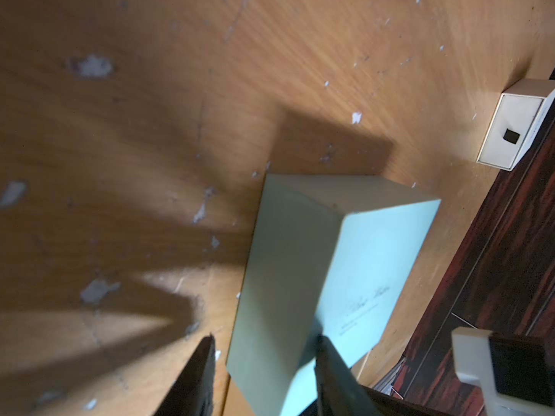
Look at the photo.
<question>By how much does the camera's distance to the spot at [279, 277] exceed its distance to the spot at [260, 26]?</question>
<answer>about 2.1 cm</answer>
